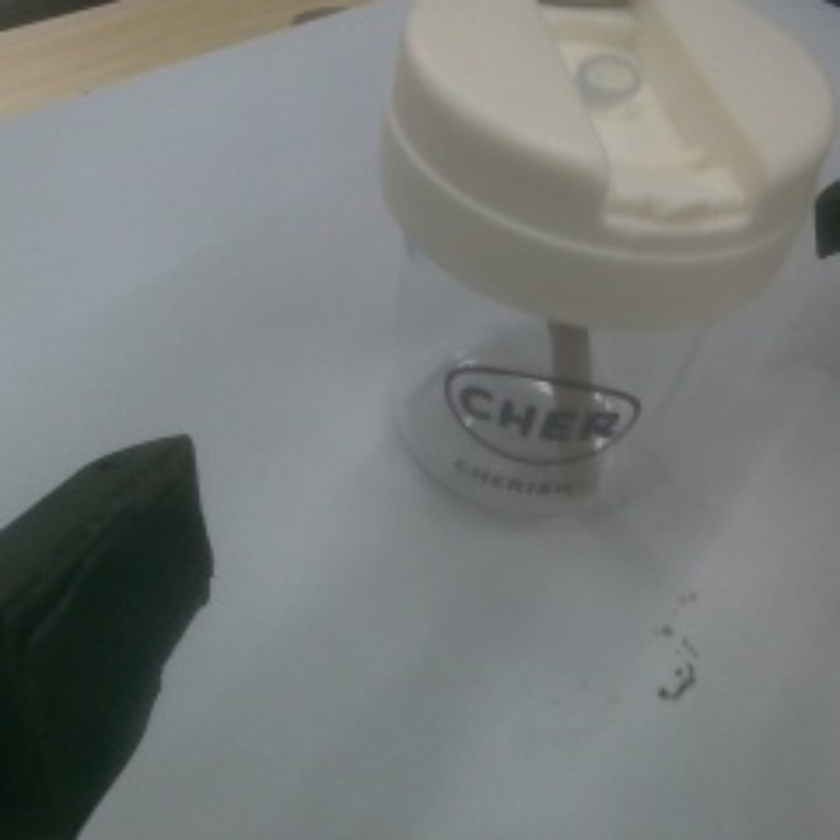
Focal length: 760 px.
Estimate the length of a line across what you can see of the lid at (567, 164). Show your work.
Actual size ≈ 7.4 cm
Edge pixels: (383, 164), (820, 164)
Size in pixels = 820 - 383 = 437 px
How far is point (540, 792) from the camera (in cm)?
16.4
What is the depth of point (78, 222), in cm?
25.5
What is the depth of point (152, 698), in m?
0.08
